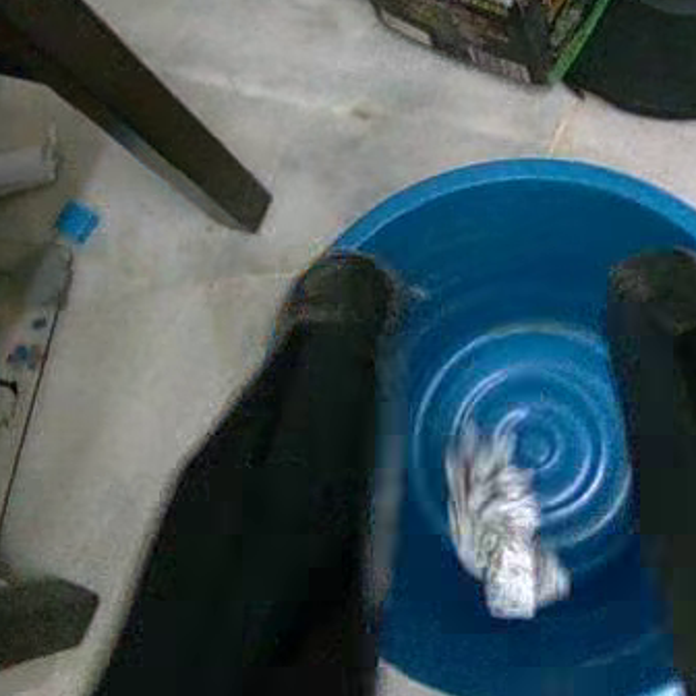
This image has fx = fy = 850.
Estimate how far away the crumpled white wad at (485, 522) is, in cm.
61.2
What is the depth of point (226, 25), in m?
0.776
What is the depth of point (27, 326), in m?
0.716
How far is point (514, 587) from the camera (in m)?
0.526
